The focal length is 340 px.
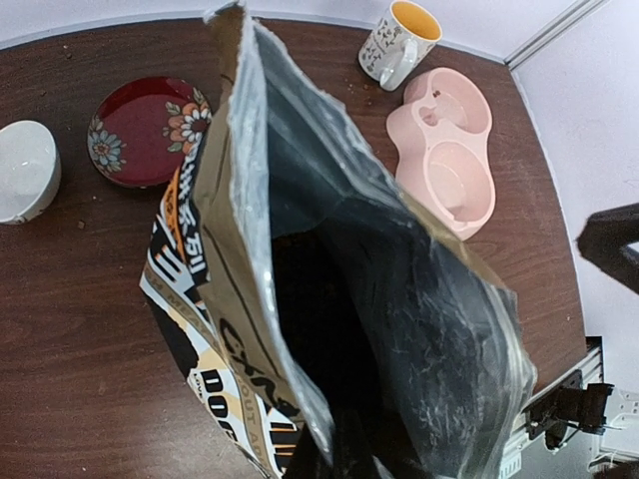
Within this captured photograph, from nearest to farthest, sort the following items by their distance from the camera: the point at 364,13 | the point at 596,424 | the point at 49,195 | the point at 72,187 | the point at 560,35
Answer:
the point at 49,195
the point at 72,187
the point at 596,424
the point at 364,13
the point at 560,35

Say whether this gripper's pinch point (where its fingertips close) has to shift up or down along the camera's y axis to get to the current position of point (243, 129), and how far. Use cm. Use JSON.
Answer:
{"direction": "up", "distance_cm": 7.9}

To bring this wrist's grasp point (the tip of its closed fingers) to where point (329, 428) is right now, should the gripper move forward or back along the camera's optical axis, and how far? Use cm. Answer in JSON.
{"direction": "back", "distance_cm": 2.1}

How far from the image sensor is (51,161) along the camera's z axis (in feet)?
0.842

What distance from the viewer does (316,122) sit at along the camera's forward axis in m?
0.081

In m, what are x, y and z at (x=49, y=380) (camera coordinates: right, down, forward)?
(-0.311, 0.146, 0.265)

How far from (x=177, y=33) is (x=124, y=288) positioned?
37.3 cm

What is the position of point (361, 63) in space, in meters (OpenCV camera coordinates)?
(0.053, -0.295, 0.476)

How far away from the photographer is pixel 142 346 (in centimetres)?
31.4

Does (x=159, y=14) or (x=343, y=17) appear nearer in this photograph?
(x=159, y=14)

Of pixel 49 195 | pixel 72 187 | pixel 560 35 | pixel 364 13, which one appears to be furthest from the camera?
pixel 560 35

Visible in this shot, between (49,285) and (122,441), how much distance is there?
0.629ft

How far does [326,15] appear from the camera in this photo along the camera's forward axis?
0.501 metres

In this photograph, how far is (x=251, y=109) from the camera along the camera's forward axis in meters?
0.070

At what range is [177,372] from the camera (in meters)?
0.321

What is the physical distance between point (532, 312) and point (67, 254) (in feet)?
2.296

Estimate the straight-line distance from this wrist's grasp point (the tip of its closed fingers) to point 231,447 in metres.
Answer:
0.304

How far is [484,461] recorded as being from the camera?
92mm

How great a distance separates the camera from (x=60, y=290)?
291mm

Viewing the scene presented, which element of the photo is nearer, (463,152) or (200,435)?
(200,435)

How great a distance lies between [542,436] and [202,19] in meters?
0.929

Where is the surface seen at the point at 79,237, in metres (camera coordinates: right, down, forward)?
(-0.282, -0.014, 0.309)

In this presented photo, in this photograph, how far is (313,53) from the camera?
18.27 inches

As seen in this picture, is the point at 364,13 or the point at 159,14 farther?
the point at 364,13

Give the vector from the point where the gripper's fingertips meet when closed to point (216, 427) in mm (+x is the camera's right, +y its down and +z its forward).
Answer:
(-125, 143, 228)

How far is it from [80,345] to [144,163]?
0.221m

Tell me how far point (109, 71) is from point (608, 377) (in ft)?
3.718
